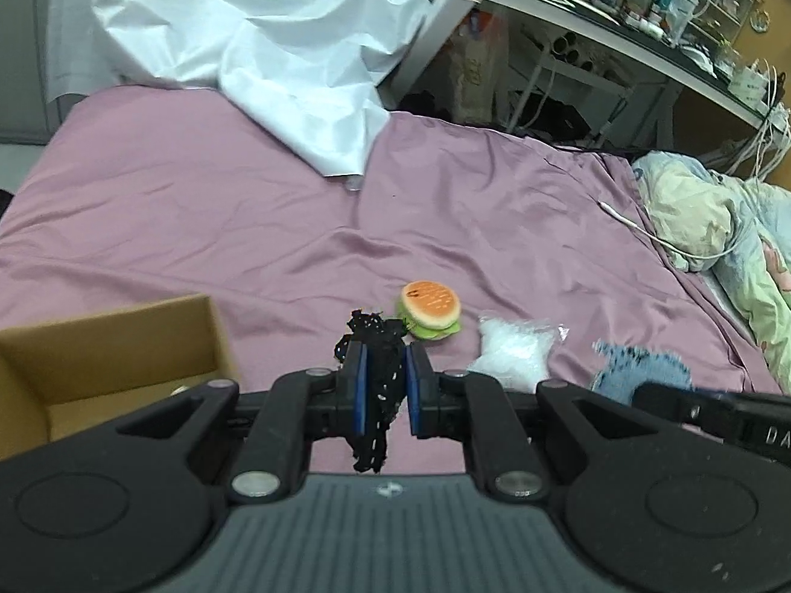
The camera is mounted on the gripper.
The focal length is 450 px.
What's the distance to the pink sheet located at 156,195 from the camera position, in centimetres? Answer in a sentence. From where the picture was taken, the pink sheet located at 156,195 is about 41.8 centimetres away.
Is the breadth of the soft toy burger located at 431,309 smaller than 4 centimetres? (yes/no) No
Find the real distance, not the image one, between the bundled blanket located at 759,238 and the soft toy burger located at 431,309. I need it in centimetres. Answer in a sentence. distance from the bundled blanket located at 759,238 to the soft toy burger located at 431,309 is roughly 62.3 centimetres
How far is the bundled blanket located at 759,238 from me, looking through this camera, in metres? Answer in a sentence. Relative to the camera, the bundled blanket located at 759,238 sits at a depth of 0.560 metres.
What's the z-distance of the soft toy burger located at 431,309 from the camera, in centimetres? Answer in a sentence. The estimated depth of the soft toy burger located at 431,309 from the camera is 36.5 centimetres.
